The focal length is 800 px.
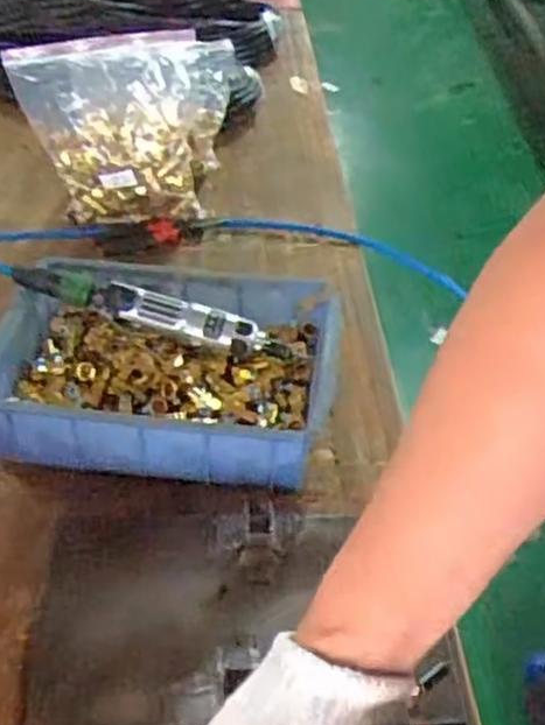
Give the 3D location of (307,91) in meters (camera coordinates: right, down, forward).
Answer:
(0.058, -0.449, 1.317)

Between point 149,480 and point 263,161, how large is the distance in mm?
578

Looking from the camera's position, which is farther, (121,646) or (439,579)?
(121,646)

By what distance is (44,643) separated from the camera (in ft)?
1.935

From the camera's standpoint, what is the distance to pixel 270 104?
1.266 m

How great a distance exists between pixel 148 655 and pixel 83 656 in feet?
0.161

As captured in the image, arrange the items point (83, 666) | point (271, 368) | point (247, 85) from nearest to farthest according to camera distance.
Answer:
point (83, 666) → point (271, 368) → point (247, 85)

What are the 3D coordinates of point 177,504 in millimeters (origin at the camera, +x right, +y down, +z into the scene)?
(-80, 120, 676)

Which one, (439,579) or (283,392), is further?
(283,392)

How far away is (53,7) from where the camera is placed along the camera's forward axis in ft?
4.208

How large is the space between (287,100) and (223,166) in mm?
277

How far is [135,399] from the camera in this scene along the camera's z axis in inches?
28.57

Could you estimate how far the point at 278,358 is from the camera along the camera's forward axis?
0.746m

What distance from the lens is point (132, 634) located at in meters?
0.591

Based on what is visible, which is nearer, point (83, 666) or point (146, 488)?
point (83, 666)

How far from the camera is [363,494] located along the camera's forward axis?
2.387 ft

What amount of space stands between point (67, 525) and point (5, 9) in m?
0.988

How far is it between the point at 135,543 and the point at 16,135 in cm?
71.1

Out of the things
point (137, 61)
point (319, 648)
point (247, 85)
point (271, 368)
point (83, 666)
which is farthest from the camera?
point (247, 85)

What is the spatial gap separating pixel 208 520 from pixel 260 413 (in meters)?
0.103

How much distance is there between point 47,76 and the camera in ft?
2.740

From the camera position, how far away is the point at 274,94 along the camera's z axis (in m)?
1.297

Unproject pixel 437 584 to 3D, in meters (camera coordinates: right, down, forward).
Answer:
(0.074, 0.100, 0.362)
